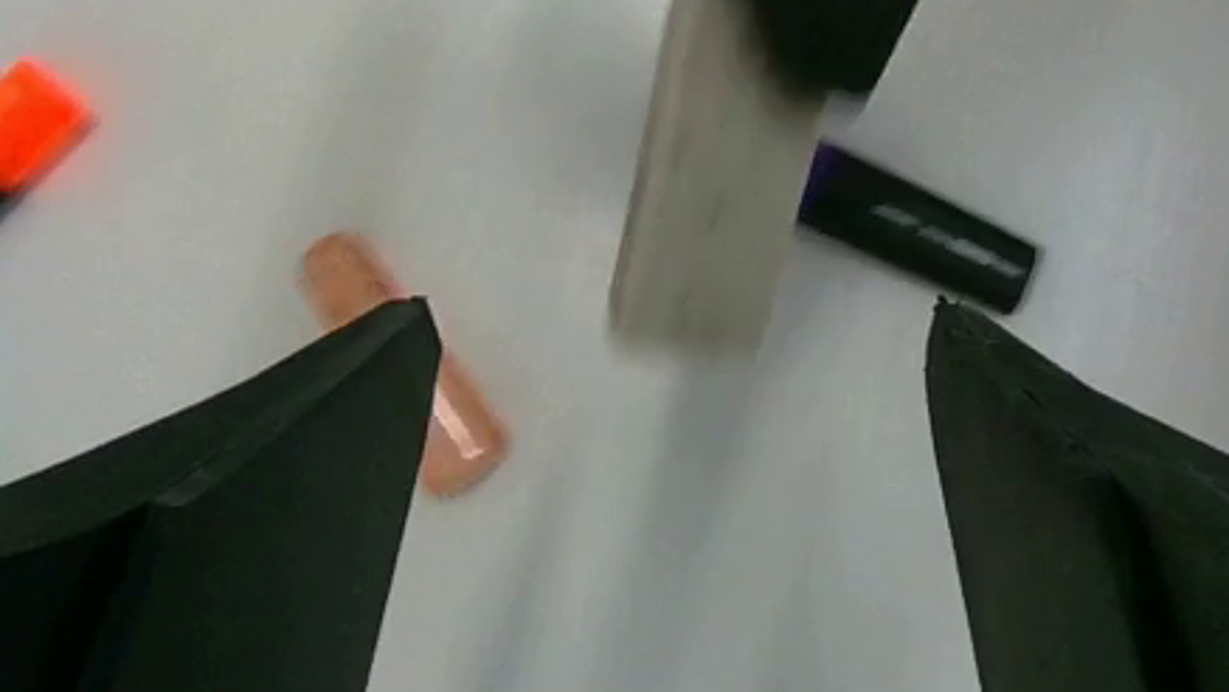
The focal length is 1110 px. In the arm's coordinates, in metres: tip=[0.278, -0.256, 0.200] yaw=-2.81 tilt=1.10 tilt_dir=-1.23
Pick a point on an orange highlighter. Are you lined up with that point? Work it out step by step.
Orange highlighter: at (23, 122)
Spot straight below the gripper: (669, 329)
Offset right in the image ≈ -0.203 m
Offset up in the image ≈ 0.080 m
Image right, in the arm's axes = (cos(yaw), sin(yaw)) = (cos(-2.81), sin(-2.81)) = (-0.946, -0.326)
Image up, in the arm's axes = (-sin(yaw), cos(yaw)) = (0.326, -0.946)
Move = offset right × image right + offset up × image up = -0.203 × (-0.946, -0.326) + 0.080 × (0.326, -0.946) = (0.218, -0.010) m
New position = tip + move = (0.278, -0.256) + (0.218, -0.010) = (0.496, -0.266) m
Length of the move = √(0.218² + (-0.010)²) = 0.218 m
Lined up (within 0.02 m)? 0.218 ≥ 0.02, so no
